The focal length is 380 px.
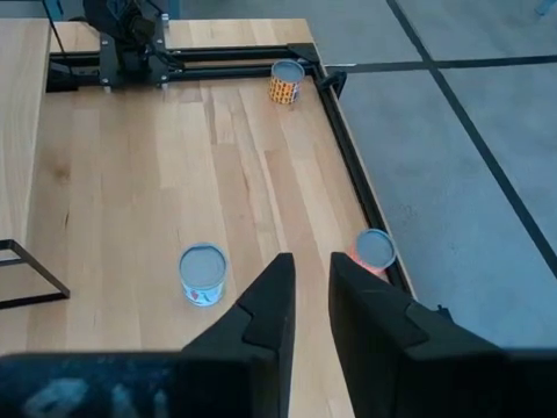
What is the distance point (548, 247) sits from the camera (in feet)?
5.753

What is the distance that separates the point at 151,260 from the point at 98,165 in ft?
0.659

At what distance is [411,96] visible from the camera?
214.1cm

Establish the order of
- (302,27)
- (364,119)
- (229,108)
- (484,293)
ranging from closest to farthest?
1. (229,108)
2. (302,27)
3. (484,293)
4. (364,119)

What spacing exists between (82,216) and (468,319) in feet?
4.860

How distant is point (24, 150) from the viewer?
455mm

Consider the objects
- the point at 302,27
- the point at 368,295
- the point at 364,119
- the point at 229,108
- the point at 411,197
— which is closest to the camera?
the point at 368,295

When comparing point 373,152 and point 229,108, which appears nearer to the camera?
point 229,108

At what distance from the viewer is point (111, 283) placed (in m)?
0.538

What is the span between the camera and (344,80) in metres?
0.797

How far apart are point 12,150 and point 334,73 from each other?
59.2 cm

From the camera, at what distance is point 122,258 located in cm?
56.0

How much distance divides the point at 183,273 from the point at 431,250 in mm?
1409

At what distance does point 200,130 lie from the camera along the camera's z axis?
699 millimetres

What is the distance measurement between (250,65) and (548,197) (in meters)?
1.835

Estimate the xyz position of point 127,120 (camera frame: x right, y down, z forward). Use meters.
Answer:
(-0.279, -0.164, 0.685)

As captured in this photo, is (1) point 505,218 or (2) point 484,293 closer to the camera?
(2) point 484,293

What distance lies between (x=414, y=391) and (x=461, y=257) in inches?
70.35

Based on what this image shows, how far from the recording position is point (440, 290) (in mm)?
1557

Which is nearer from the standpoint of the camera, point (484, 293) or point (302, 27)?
point (302, 27)

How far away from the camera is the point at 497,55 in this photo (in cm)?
248.8

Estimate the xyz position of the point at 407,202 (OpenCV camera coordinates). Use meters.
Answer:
(0.601, -0.030, 1.755)

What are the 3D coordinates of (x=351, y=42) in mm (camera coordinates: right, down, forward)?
(448, -1029, 2313)
